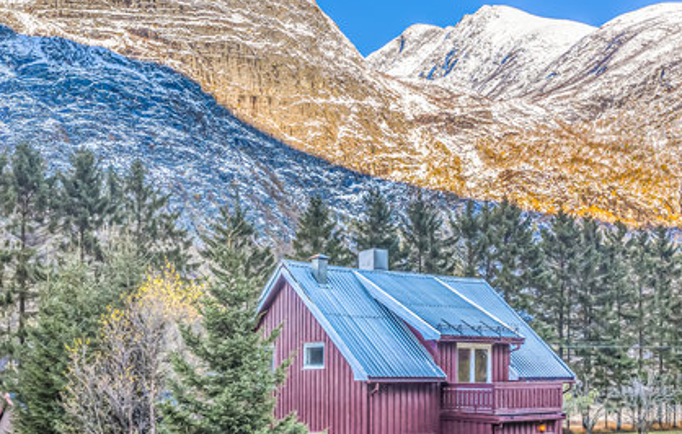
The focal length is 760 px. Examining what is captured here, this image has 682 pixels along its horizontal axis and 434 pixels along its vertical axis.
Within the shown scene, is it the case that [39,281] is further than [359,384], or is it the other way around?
[39,281]

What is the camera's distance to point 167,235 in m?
46.9

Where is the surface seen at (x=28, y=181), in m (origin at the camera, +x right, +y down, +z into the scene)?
(-16.46, -1.85, 40.09)

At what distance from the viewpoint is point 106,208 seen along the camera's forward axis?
42.8m

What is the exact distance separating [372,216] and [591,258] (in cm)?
1778

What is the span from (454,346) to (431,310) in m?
1.86

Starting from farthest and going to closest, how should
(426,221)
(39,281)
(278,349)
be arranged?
(426,221), (39,281), (278,349)

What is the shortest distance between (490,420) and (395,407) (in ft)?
8.28

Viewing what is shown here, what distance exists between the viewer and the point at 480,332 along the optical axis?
73.3 ft

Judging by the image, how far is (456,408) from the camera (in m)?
21.2

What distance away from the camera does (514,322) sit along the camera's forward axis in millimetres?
26672

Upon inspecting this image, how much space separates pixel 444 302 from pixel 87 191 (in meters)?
25.2

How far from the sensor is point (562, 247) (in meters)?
57.3

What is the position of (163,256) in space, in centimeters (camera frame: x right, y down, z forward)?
(-993, 224, 4281)

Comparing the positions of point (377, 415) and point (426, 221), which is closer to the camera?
point (377, 415)

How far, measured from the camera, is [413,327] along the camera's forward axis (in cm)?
2250

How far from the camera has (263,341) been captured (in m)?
15.9

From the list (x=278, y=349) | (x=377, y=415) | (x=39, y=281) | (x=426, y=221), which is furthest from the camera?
(x=426, y=221)

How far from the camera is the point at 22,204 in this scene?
40339mm

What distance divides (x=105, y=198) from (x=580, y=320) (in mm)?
34707

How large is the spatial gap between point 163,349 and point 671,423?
157 feet

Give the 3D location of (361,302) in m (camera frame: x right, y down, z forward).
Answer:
(0.63, 2.65, 23.62)
